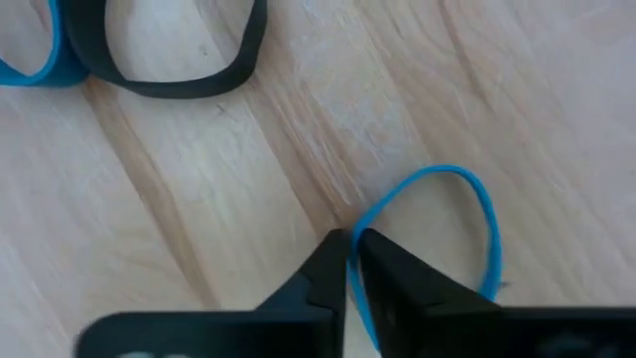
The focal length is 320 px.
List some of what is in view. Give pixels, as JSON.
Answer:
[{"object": "blue rubber band", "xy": [467, 194]}]

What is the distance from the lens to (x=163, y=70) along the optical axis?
0.108 m

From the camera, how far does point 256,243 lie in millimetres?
113

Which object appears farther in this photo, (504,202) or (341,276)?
(504,202)

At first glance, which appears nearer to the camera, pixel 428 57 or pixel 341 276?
pixel 341 276

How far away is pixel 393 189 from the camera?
4.43 inches

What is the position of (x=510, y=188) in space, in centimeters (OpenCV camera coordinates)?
(6.7, 0.2, 11.4)

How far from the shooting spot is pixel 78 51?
0.095 metres

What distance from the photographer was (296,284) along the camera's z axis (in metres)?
0.067

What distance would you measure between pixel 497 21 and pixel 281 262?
112 mm

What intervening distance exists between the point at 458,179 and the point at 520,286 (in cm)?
4.6

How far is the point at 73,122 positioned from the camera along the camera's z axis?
0.358ft

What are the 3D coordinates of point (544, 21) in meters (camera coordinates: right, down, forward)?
(0.077, -0.056, 0.110)

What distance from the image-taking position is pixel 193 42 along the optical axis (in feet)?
0.355

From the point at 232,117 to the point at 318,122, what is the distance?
3.0cm

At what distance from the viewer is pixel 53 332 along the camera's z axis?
113 mm

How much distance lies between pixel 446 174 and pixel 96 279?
0.129m

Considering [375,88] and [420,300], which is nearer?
[420,300]
